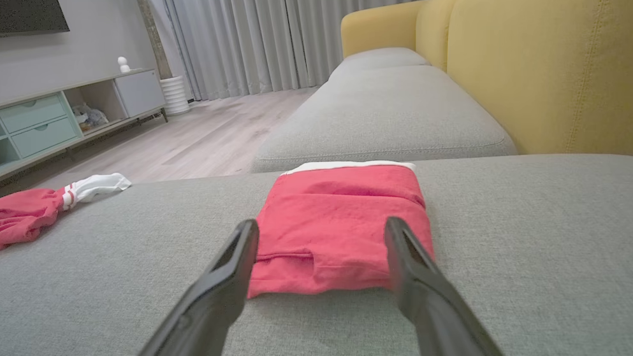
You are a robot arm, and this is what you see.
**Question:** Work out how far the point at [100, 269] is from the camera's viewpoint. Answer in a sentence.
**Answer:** The camera is 0.30 m from the point at [100, 269].

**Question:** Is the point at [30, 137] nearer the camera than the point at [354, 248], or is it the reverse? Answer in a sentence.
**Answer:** The point at [354, 248] is nearer.

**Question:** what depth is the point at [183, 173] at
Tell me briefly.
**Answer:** 1.70 m from the camera.

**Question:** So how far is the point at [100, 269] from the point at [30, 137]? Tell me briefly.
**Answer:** About 2.21 m.

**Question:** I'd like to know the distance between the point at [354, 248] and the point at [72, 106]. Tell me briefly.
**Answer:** Close to 3.01 m.

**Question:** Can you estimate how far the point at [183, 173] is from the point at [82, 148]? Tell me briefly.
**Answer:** roughly 1.53 m

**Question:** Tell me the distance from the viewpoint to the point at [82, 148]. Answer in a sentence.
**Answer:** The depth is 2.59 m.

